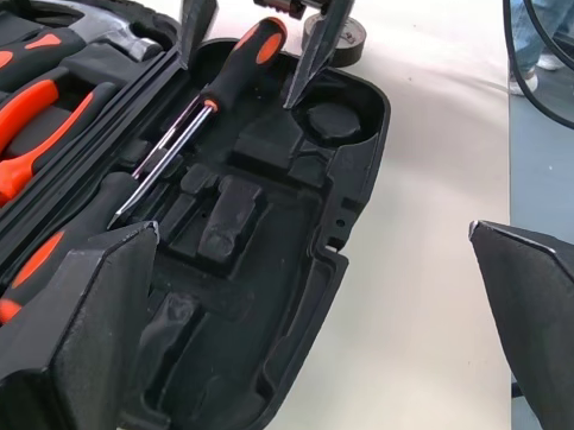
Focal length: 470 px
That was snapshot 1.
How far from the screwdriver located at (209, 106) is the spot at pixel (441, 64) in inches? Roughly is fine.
9

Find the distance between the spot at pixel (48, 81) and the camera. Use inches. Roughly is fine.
11

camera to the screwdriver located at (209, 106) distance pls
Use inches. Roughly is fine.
11

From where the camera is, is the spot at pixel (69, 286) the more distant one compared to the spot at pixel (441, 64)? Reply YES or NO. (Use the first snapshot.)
NO.

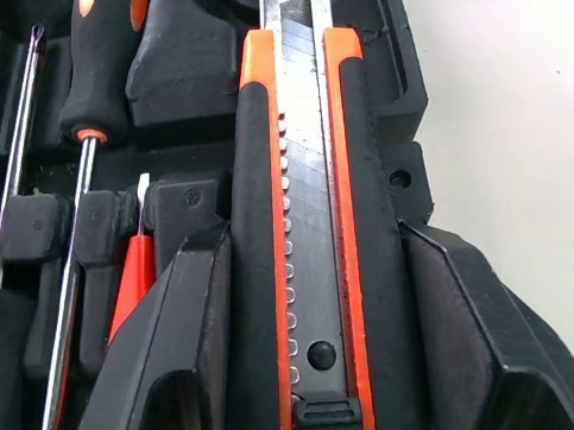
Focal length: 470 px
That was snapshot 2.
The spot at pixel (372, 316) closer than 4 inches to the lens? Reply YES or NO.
YES.

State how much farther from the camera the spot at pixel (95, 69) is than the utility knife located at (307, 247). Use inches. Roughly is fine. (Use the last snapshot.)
2

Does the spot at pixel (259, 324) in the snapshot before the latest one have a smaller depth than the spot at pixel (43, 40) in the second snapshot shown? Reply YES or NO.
NO.

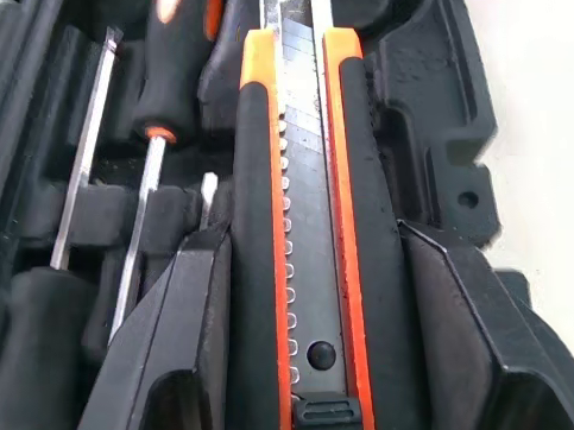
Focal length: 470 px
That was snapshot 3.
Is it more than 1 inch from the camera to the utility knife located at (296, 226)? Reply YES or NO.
YES.

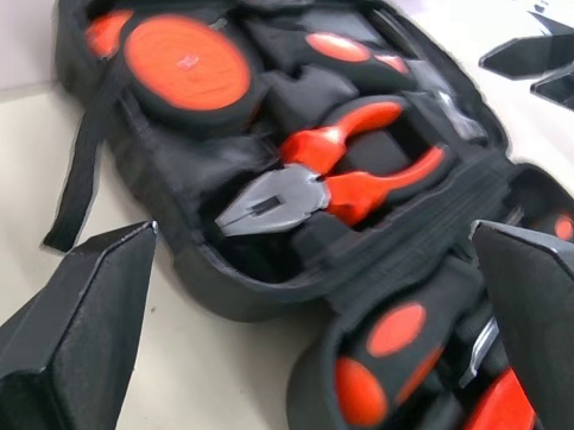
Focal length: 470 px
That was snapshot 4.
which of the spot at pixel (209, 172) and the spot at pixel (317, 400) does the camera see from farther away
spot at pixel (209, 172)

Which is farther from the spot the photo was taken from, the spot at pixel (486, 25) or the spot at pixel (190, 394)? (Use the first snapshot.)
spot at pixel (486, 25)

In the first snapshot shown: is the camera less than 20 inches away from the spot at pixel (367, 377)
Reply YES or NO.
YES.

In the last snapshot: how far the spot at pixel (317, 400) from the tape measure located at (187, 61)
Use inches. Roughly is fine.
5

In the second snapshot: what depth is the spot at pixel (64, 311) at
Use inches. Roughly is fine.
5

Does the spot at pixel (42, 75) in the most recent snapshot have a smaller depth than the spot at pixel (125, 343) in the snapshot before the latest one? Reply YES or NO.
NO.

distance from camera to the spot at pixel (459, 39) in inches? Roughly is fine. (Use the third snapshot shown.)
5

